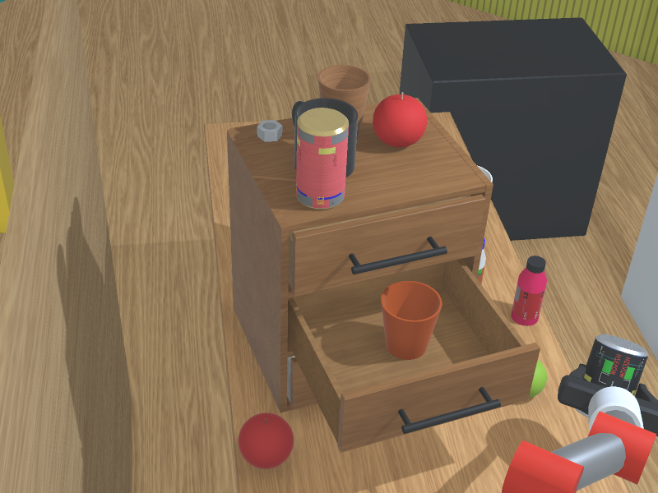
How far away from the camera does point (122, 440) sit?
2265 millimetres

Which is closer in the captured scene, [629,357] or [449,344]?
[629,357]

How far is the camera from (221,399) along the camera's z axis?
2.678 metres

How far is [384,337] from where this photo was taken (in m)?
1.439

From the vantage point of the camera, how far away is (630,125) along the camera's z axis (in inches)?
153.02

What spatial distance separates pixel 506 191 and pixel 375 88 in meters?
1.098

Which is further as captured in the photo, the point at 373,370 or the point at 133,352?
the point at 133,352

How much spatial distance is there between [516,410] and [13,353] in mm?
801

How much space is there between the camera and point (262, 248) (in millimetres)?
1380

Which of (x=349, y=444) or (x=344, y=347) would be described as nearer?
(x=349, y=444)

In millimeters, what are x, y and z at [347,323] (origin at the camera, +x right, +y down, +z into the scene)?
(28, 115, 1460)

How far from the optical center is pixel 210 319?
9.603 feet

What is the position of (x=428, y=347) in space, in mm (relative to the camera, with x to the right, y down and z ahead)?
(146, 149, 1425)

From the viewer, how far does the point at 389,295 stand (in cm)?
140.0

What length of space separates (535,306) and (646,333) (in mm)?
1422

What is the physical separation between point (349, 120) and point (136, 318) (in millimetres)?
1718

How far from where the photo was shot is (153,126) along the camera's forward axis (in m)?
3.755
